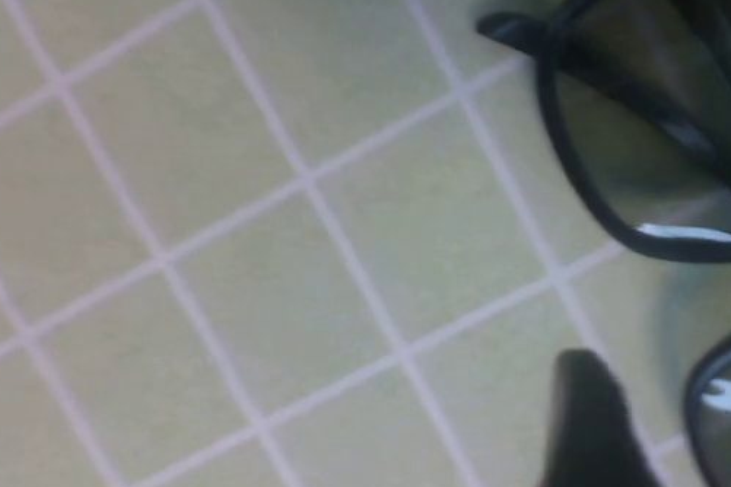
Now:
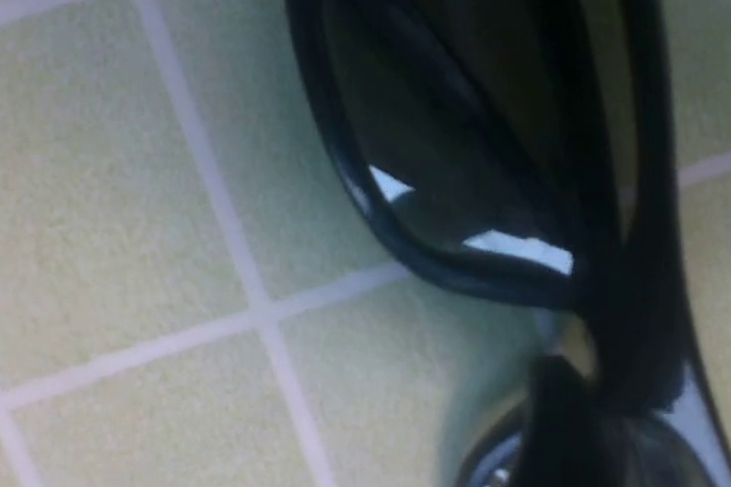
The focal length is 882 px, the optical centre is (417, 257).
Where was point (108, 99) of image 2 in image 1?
[455, 160]
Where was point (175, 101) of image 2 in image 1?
[492, 153]
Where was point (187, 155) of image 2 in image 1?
[503, 183]
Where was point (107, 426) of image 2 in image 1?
[484, 352]
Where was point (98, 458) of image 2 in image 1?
[482, 372]
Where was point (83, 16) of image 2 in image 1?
[435, 117]
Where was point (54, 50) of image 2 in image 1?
[422, 139]
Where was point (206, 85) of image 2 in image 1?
[508, 139]
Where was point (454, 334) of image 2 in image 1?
[693, 264]
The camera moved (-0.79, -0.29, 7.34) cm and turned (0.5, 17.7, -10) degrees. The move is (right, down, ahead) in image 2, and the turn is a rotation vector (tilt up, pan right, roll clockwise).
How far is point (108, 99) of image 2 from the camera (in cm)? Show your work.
Match in image 1: (455, 160)
Lens distortion: small
With the camera's turn undone = (455, 160) rotated by (-0.5, -17.7, 10) degrees = (195, 149)
Shift in x = 195 - 108 = 87 px
Pixels from centre = 195 - 417 = -222 px
Depth = (focal length * move right - pixels from centre * move ahead) / shift = (882 * (-0.79) - (-222) * 7.34) / 87 = (-696.78 - (-1629.48)) / 87 = 932.7 / 87 = 10.7 cm
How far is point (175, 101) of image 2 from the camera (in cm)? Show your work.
Match in image 1: (492, 153)
Lens distortion: small
With the camera's turn undone = (492, 153) rotated by (-0.5, -17.7, 10) degrees = (234, 150)
Shift in x = 234 - 175 = 59 px
Pixels from centre = 234 - 417 = -183 px
Depth = (focal length * move right - pixels from centre * move ahead) / shift = (882 * (-0.79) - (-183) * 7.34) / 59 = (-696.78 - (-1343.22)) / 59 = 646.44 / 59 = 11.0 cm
